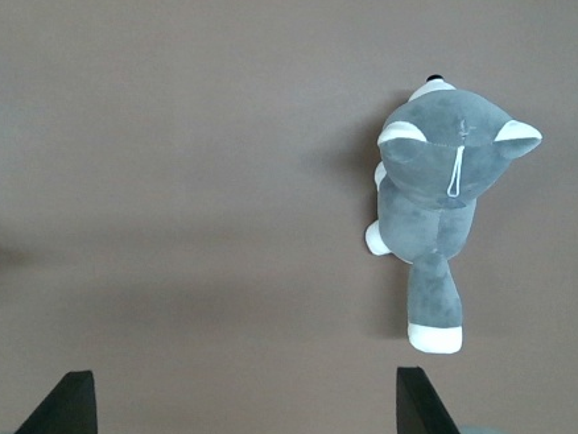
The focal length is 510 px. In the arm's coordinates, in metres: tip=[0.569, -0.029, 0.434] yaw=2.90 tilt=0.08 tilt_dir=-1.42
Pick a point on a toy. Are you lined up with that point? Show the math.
Toy: pixel (449, 143)
Where the gripper would land: (279, 225)
Gap right in the picture ≈ 0.152 m
Gap up in the picture ≈ 0.087 m
Picture right, in the arm's axes = (cos(yaw), sin(yaw)) = (cos(2.90), sin(2.90)) = (-0.971, 0.239)
Picture up, in the arm's axes = (-sin(yaw), cos(yaw)) = (-0.239, -0.971)
Move = gap right × picture right + gap up × picture up = 0.152 × (-0.971, 0.239) + 0.087 × (-0.239, -0.971) = (-0.168, -0.048) m
Target = tip + move = (0.569, -0.029) + (-0.168, -0.048) = (0.401, -0.077) m
Length of the move = √((-0.168)² + (-0.048)²) = 0.175 m
Lined up (within 0.02 m)? 0.175 ≥ 0.02, so no
